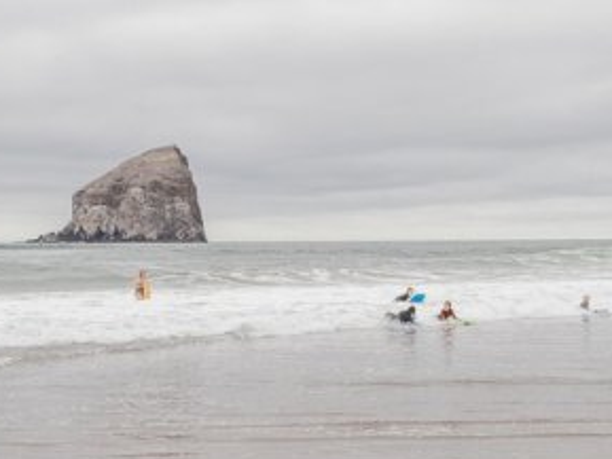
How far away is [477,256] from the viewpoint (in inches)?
2710

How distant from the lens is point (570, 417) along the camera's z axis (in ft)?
32.7

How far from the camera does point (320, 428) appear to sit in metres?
9.57

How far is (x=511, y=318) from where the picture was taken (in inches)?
993

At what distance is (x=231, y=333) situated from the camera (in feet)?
66.6

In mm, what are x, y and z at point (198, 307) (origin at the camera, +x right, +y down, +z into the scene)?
(-2736, 2006, 25963)

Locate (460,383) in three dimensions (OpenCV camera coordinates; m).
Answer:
(1.97, 1.97, 12.85)

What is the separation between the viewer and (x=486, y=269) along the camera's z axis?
52.8 m

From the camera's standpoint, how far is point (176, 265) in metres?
56.2

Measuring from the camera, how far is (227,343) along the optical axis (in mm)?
18495

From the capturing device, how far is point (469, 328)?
2219 centimetres
